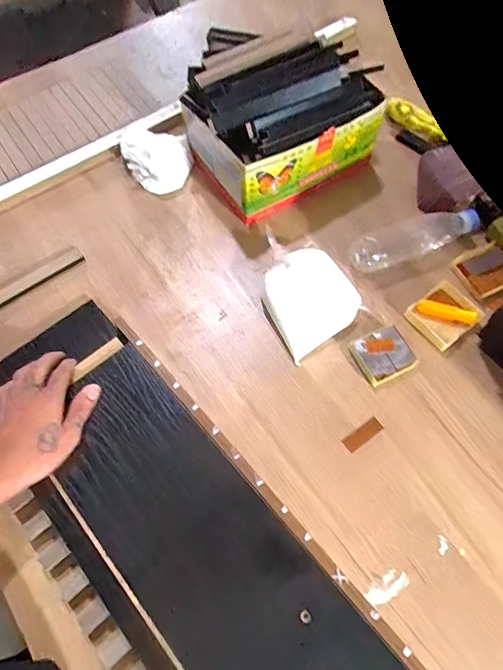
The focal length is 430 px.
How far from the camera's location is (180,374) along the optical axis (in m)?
0.555

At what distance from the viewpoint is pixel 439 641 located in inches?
17.24

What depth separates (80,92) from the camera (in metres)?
0.820

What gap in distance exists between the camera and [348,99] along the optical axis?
0.607 meters

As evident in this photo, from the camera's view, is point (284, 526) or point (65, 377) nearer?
point (284, 526)

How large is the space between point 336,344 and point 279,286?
106 mm

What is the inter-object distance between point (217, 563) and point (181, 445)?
12.4cm

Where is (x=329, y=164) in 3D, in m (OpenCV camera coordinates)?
(0.117, -0.254, 0.646)

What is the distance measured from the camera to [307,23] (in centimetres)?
69.6

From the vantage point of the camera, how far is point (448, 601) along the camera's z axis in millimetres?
448

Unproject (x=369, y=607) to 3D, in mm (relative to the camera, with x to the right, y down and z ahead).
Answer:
(112, 260, 412)

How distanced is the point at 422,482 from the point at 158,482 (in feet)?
0.986

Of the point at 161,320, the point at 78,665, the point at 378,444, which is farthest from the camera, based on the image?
the point at 161,320

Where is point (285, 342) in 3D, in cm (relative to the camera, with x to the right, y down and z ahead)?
(4.4, 1.0, 56.7)

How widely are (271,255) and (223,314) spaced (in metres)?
0.105

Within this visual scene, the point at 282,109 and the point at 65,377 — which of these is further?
the point at 282,109

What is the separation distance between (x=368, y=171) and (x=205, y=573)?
23.62 inches

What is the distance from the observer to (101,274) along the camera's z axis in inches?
24.32

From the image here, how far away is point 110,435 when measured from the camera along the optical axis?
1.573 feet

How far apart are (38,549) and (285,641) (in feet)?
0.883

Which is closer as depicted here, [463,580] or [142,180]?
[463,580]

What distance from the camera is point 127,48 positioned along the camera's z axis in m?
0.842

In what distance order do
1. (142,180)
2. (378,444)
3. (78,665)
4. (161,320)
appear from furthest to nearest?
1. (142,180)
2. (161,320)
3. (378,444)
4. (78,665)
